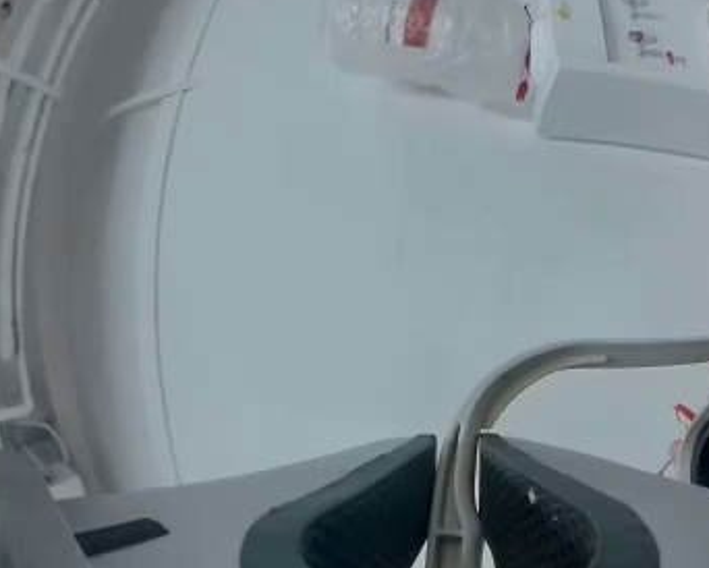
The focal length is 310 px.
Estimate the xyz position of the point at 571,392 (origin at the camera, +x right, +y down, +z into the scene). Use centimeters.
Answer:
(51.1, 27.4, 61.5)

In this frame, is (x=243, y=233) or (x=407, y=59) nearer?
(x=407, y=59)

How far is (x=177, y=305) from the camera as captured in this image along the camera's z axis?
1127mm

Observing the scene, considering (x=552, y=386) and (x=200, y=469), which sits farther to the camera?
(x=200, y=469)

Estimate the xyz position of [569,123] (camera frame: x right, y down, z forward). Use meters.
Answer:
(0.465, -0.378, 0.553)

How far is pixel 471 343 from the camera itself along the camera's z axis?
0.731 meters

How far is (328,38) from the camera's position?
25.15 inches

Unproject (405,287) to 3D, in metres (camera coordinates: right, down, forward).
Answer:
(0.128, 0.008, 0.798)

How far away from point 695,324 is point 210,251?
1.462 m

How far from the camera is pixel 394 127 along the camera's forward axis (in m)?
0.811

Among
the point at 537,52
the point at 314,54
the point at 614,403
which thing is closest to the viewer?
the point at 537,52

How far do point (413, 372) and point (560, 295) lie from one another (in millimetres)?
425

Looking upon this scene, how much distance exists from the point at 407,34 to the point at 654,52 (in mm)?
498

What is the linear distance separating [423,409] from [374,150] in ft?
2.338

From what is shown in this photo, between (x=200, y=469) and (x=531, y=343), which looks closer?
(x=531, y=343)

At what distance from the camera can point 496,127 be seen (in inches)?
27.61

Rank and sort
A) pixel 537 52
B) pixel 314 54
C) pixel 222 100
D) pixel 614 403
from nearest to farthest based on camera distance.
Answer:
1. pixel 537 52
2. pixel 614 403
3. pixel 314 54
4. pixel 222 100

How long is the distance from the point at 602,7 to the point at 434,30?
344mm

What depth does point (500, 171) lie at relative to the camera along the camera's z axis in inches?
27.55

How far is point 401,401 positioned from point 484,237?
18.97 inches

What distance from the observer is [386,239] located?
32.20 inches

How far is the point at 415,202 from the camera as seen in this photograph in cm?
78.8

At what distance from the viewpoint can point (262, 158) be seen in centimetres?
97.9
